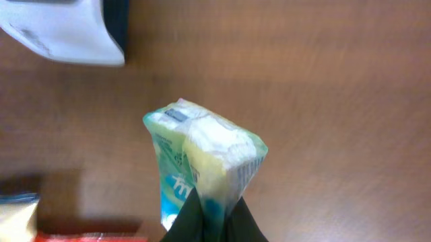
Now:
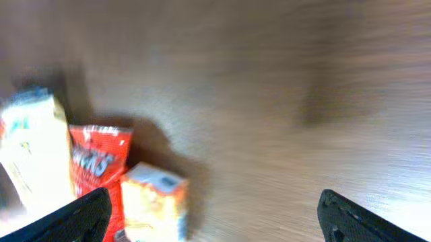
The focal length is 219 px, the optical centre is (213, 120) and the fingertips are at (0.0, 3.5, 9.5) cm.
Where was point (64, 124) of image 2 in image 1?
[34, 233]
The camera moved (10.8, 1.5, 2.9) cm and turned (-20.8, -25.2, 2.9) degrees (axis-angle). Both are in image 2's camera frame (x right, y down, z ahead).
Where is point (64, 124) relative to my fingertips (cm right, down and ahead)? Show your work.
Same point in image 1: (34, 233)
Lens distortion: small
Without the rotation = (34, 233) rotated by (20.8, 25.2, -2.9) degrees = (170, 137)
Parallax in x = 170 − 64 = 106 px
Pixels from centre = 170 − 213 = -43 px
Depth = (focal length × move right − pixels from centre × move ahead) ÷ parallax = (219 × 10.8 − (-43) × 2.9) ÷ 106 = (2365.2 − (-124.7)) ÷ 106 = 2489.9 ÷ 106 = 23.5 cm
Right of the camera = (x − centre x) × depth ÷ focal length = (64 − 213) × 23.5 ÷ 219 = -16.0 cm
Down from the camera = (y − centre y) × depth ÷ focal length = (124 − 120) × 23.5 ÷ 219 = 0.4 cm
From the fingertips = (right, down, depth) − fingertips = (-16.0, 0.4, 23.5) − (0.0, 3.5, 9.5) = (-16.0, -3.1, 14.0) cm
Between the fingers? no
